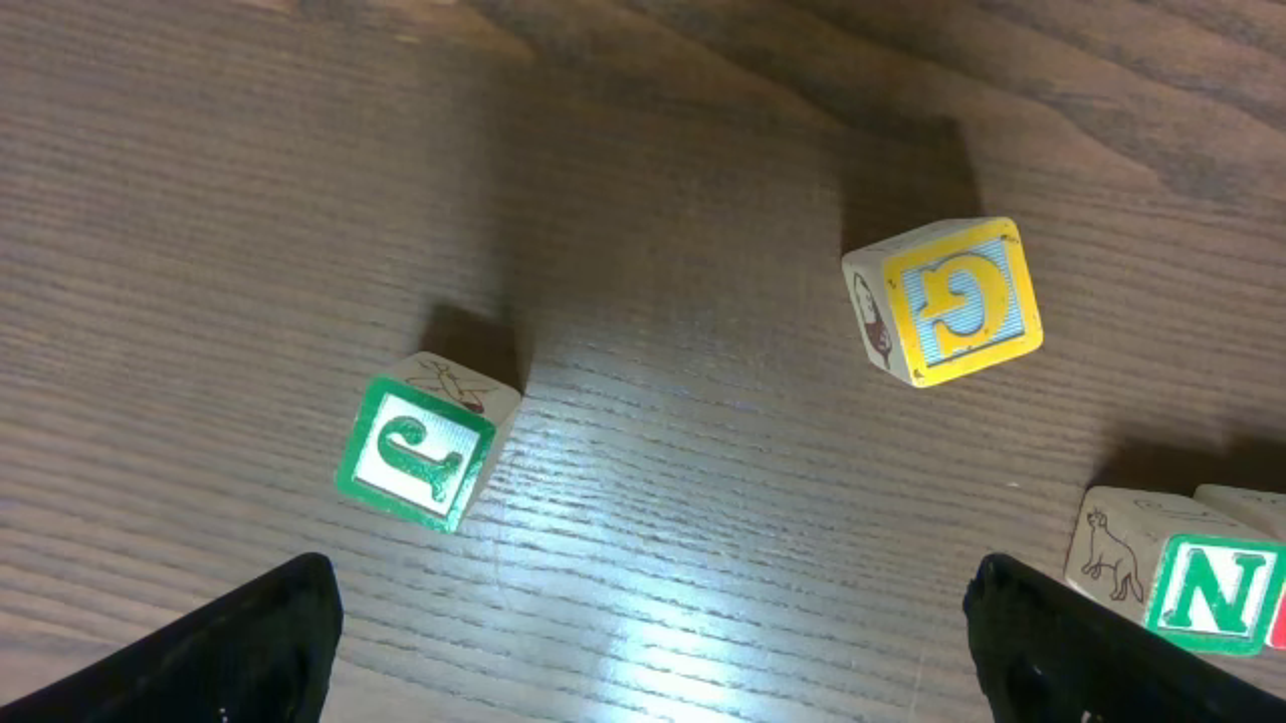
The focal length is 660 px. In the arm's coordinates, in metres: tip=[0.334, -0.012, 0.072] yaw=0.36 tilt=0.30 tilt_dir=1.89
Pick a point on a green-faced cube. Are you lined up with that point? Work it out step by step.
Green-faced cube: pixel (435, 418)
Where the gripper would land: (640, 441)
Offset right in the picture ≈ -0.045 m
Offset up in the picture ≈ 0.013 m
Picture right, in the arm's axes = (cos(yaw), sin(yaw)) = (cos(0.36), sin(0.36)) = (0.936, 0.352)
Picture up, in the arm's axes = (-sin(yaw), cos(yaw)) = (-0.352, 0.936)
Move = offset right × picture right + offset up × picture up = -0.045 × (0.936, 0.352) + 0.013 × (-0.352, 0.936) = (-0.047, -0.004) m
New position = tip + move = (0.334, -0.012) + (-0.047, -0.004) = (0.287, -0.016) m
Distance to move = √((-0.047)² + (-0.004)²) = 0.047 m
Lined up (within 0.02 m)? 0.047 ≥ 0.02, so no
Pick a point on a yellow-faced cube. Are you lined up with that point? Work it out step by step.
Yellow-faced cube: pixel (939, 280)
Where the gripper would land: (640, 441)
Offset right in the picture ≈ 0.063 m
Offset up in the picture ≈ 0.045 m
Picture right, in the arm's axes = (cos(yaw), sin(yaw)) = (cos(0.36), sin(0.36)) = (0.936, 0.352)
Picture up, in the arm's axes = (-sin(yaw), cos(yaw)) = (-0.352, 0.936)
Move = offset right × picture right + offset up × picture up = 0.063 × (0.936, 0.352) + 0.045 × (-0.352, 0.936) = (0.043, 0.064) m
New position = tip + move = (0.334, -0.012) + (0.043, 0.064) = (0.377, 0.052) m
Distance to move = √(0.043² + 0.064²) = 0.077 m
Lined up (within 0.02 m)? 0.077 ≥ 0.02, so no
